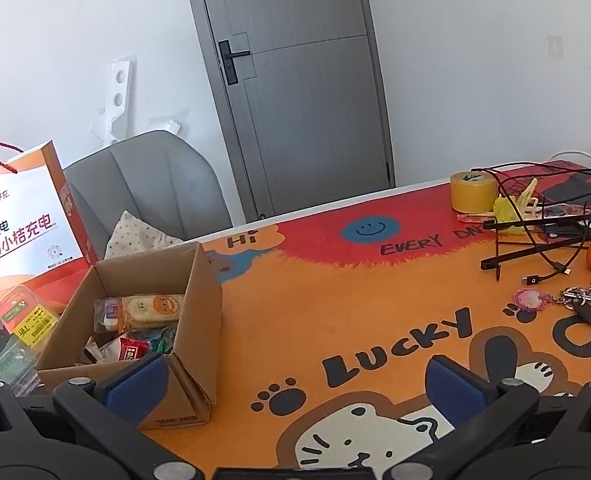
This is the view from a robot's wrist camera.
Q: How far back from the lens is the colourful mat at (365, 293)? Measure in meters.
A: 0.494m
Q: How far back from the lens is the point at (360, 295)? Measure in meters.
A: 0.492m
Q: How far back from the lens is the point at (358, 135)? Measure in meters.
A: 2.141m
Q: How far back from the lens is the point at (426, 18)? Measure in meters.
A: 1.305m
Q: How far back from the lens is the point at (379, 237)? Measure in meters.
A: 0.609m
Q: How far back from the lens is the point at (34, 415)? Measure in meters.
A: 0.072m
